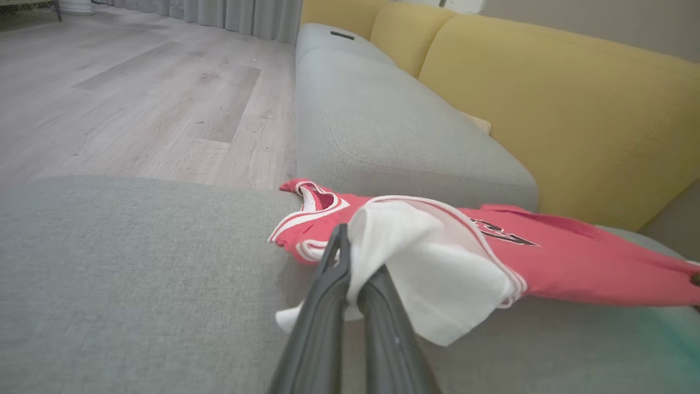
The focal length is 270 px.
nearer of the point at column 92, row 17 and the point at column 612, row 378: The point at column 612, row 378
farthest of the point at column 79, row 138 and the point at column 613, row 333: The point at column 79, row 138
Euclidean distance the point at column 273, row 21 to the point at column 92, row 17: 1.63 m
depth at the point at column 139, row 47: 1.73 m
the point at column 273, row 21 z-depth: 2.92 m
depth of the point at column 279, row 76: 1.96 m
